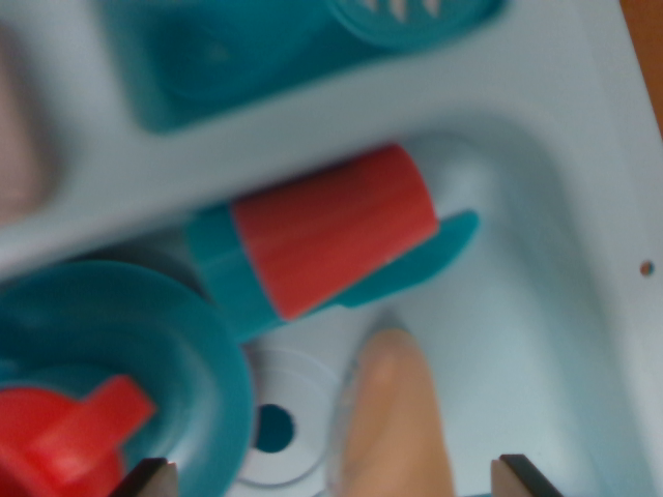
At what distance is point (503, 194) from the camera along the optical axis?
19.7cm

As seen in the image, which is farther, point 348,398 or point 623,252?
point 348,398

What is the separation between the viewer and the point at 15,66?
138mm

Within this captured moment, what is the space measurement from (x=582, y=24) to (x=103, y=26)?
110 mm

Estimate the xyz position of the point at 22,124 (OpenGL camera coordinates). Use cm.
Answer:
(-6.6, 2.7, -13.4)

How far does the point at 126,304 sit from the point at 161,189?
0.221ft

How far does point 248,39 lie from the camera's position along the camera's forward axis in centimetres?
17.4

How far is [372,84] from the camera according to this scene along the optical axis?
147mm

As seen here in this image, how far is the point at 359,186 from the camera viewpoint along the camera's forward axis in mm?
180

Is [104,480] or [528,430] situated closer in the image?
[104,480]

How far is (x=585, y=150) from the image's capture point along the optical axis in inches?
5.88

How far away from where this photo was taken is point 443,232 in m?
0.210

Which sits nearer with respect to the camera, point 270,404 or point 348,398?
point 348,398

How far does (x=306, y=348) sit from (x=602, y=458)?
10.0 cm

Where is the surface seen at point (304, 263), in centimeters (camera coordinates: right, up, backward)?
(-0.9, -0.2, -17.7)

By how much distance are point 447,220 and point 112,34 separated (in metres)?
0.115

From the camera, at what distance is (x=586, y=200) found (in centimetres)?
15.2

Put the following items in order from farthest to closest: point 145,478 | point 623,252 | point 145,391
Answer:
1. point 145,391
2. point 623,252
3. point 145,478

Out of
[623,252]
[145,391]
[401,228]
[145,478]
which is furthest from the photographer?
[145,391]

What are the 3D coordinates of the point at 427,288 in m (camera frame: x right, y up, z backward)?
(0.031, -0.011, -0.217)

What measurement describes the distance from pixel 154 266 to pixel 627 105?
145mm

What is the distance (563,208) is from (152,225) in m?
0.111

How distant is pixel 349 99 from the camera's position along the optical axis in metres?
0.148
